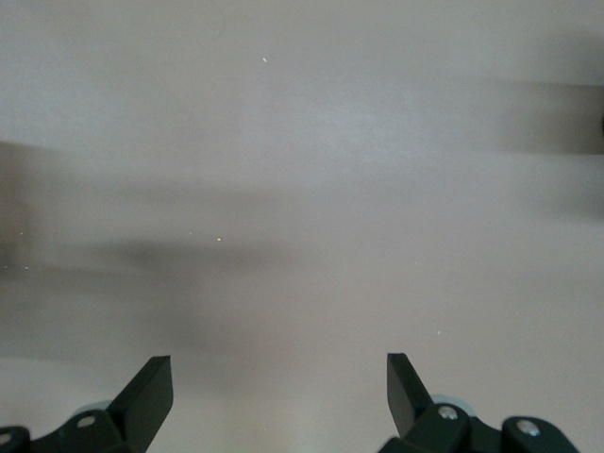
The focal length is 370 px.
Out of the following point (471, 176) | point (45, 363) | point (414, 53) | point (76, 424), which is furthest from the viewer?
point (45, 363)

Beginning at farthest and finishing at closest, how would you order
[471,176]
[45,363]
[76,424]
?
1. [45,363]
2. [471,176]
3. [76,424]

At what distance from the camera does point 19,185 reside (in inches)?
21.82

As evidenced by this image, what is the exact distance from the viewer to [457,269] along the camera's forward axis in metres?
0.584

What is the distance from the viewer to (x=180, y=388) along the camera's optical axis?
2.042 ft

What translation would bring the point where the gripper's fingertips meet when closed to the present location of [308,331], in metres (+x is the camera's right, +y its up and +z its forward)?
(0.017, -0.112, 0.439)

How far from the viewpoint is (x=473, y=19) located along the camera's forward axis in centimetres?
51.3

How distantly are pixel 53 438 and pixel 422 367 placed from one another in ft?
1.990

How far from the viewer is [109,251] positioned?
1.889 feet

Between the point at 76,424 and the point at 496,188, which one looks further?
the point at 496,188

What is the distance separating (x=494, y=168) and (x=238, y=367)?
1.709 ft

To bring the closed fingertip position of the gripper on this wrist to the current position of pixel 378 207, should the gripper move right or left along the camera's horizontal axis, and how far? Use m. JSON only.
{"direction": "right", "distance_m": 0.126}

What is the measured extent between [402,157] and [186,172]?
328mm

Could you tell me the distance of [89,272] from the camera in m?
0.582

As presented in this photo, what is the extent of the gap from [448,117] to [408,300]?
11.45 inches

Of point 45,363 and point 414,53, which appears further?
point 45,363

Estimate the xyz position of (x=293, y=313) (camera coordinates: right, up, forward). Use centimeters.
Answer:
(-1.7, -14.0, 59.7)

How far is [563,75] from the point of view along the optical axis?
0.527m

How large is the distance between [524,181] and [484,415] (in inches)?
16.11

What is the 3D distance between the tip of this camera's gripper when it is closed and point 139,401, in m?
0.063

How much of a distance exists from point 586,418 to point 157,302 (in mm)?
766

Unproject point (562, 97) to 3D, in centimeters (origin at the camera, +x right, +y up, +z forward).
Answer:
(38.1, 19.2, 53.3)

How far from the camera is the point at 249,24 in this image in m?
0.514

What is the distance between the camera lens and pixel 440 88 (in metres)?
0.531

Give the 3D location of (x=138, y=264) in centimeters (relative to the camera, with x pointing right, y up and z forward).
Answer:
(-26.5, -5.9, 58.0)

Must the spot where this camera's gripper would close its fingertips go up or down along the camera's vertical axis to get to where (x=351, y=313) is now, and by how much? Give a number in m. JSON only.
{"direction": "down", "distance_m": 0.081}

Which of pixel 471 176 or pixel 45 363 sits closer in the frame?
pixel 471 176
